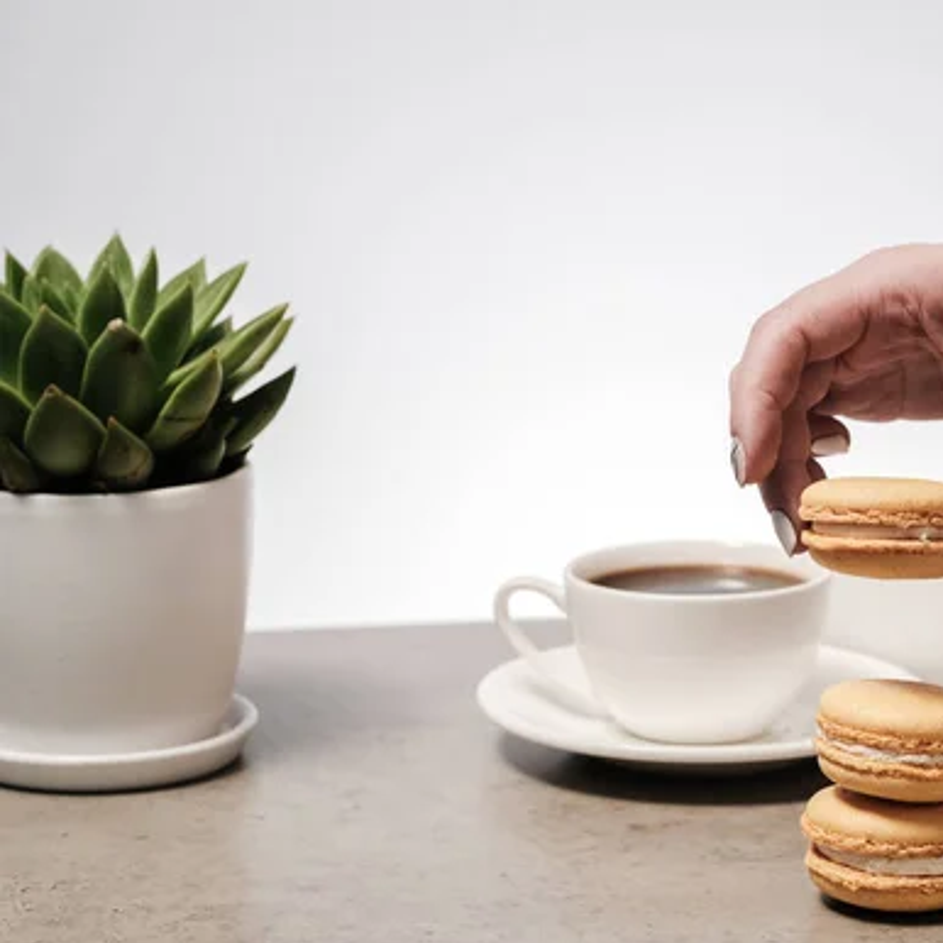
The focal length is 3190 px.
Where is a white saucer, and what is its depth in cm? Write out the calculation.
Location: (626, 748)
Edges: (484, 714), (910, 675)
Size in the image = sqrt((910 - 484)**2 + (714 - 675)**2) = 428 px
Physical size ~ 13.4 cm
Distance from the camera = focal length * physical size / size in the image = 3190 * 13.4 / 428 = 99.9 cm
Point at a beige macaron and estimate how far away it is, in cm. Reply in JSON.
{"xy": [895, 851], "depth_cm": 85.6}
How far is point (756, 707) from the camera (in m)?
0.985
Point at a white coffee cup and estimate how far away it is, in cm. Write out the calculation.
Location: (682, 641)
Edges: (499, 626), (817, 648)
Size in the image = sqrt((817 - 499)**2 + (648 - 626)**2) = 319 px
Physical size ~ 9.8 cm
Distance from the camera = focal length * physical size / size in the image = 3190 * 9.8 / 319 = 98.0 cm
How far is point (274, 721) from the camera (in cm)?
104.9
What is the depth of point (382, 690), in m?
1.084
